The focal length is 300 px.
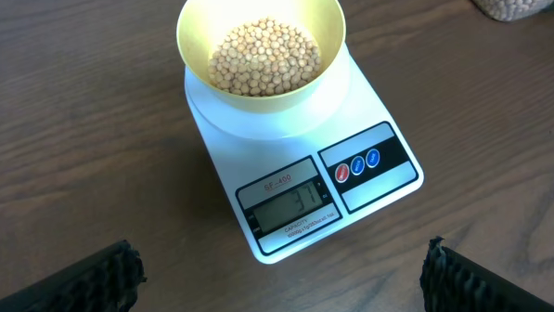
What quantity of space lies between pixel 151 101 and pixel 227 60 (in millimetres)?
95

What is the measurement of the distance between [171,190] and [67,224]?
0.087 m

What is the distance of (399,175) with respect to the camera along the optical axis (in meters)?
0.242

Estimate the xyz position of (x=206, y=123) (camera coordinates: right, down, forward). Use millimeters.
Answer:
(-59, -27, 252)

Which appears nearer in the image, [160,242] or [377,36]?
[160,242]

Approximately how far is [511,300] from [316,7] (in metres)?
0.230

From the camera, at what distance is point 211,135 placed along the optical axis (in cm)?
24.9

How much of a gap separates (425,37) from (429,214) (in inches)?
7.34

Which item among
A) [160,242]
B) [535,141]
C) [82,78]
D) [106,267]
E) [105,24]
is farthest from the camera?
[105,24]

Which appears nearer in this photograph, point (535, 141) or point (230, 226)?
point (230, 226)

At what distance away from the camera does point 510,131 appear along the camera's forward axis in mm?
271

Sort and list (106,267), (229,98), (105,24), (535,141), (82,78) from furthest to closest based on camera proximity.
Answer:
(105,24), (82,78), (535,141), (229,98), (106,267)

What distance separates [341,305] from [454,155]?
0.163 m

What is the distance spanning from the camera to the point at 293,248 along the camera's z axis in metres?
0.225

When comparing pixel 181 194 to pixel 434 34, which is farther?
pixel 434 34

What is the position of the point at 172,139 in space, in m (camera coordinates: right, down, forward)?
(-0.094, -0.015, 0.274)

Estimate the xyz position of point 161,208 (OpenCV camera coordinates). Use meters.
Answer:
(-0.096, 0.044, 0.252)

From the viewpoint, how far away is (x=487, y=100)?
28.3 centimetres

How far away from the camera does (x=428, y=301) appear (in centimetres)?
9.2

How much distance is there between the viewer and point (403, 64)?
299 millimetres

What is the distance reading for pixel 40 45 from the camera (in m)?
0.314

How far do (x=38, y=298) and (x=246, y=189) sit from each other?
0.174 meters

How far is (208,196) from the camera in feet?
0.837
